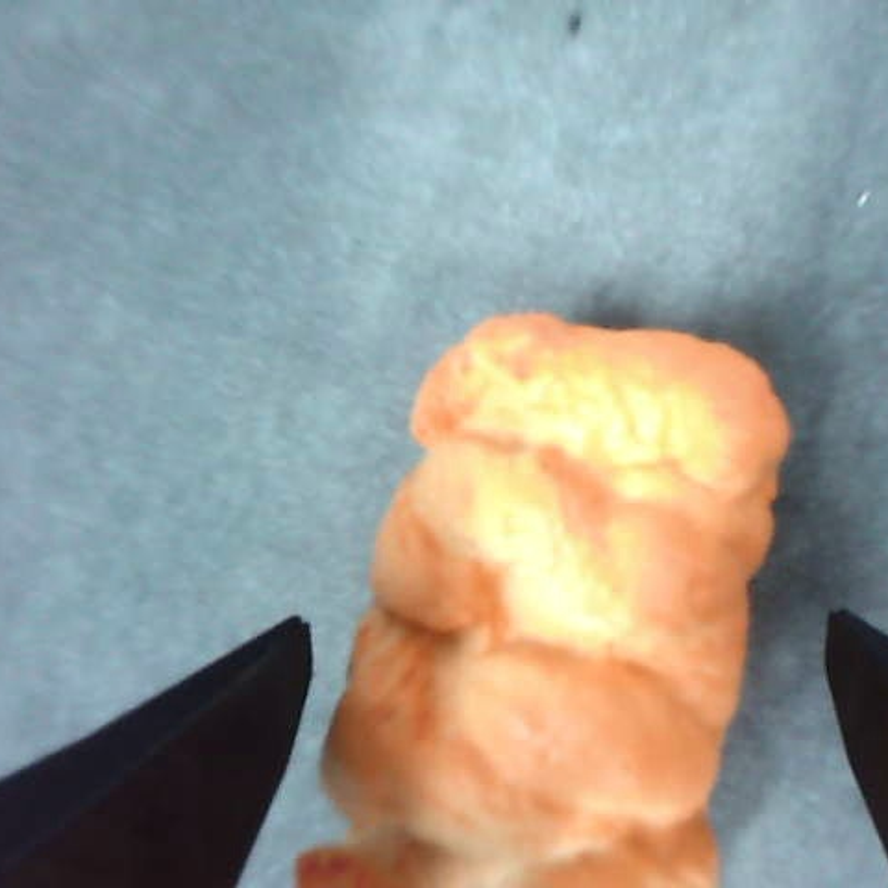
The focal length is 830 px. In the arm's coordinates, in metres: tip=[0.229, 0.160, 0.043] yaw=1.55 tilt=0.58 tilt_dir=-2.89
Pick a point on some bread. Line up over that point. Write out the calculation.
Bread: at (539, 703)
Going straight down, the gripper lands at: (574, 641)
Error right in the picture ≈ -0.002 m
Error up in the picture ≈ -0.007 m
Picture right, in the arm's axes = (cos(yaw), sin(yaw)) = (cos(1.55), sin(1.55)) = (0.021, 1.000)
Picture up, in the arm's axes = (-sin(yaw), cos(yaw)) = (-1.000, 0.021)
Move = error right × picture right + error up × picture up = -0.002 × (0.021, 1.000) + (-0.007) × (-1.000, 0.021) = (0.007, -0.002) m
Target = tip + move = (0.229, 0.160) + (0.007, -0.002) = (0.236, 0.158) m
Length of the move = √(0.007² + (-0.002)²) = 0.007 m
Lined up before moving (within 0.02 m)? 0.007 < 0.02, so yes
